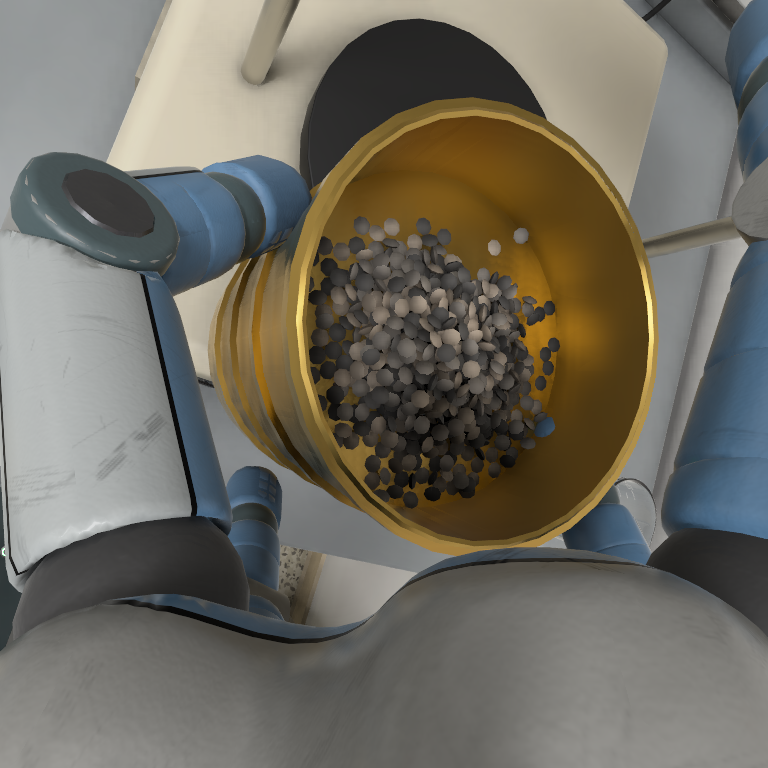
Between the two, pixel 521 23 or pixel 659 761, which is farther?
pixel 521 23

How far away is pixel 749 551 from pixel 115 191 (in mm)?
89

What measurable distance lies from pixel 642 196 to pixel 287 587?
1173 millimetres

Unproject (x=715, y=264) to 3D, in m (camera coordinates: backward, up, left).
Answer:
(-0.629, 0.145, -0.401)

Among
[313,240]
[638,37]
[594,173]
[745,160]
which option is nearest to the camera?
[745,160]

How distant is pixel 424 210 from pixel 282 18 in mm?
123

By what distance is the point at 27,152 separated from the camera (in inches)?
12.82

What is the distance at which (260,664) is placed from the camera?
0.142 feet

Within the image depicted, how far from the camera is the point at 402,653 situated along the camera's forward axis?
0.032 metres

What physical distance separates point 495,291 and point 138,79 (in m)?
0.231

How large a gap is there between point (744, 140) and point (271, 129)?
23.1cm

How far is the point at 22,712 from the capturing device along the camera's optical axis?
36mm

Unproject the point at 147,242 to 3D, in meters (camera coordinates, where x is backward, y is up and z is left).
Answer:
(-0.075, 0.020, 0.034)

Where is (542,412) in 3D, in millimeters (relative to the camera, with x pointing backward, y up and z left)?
(-170, -9, -52)

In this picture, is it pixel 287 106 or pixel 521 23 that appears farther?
pixel 521 23

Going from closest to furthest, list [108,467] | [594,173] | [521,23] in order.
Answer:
[108,467] → [594,173] → [521,23]

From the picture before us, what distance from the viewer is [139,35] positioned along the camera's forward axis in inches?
13.88

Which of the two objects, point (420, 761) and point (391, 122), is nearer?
point (420, 761)

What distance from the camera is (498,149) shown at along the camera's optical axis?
0.138 m

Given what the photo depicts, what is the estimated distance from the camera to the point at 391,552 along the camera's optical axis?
0.443 metres

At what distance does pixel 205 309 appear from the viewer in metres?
0.250

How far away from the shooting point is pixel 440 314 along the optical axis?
0.141m

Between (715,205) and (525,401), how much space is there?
625 millimetres
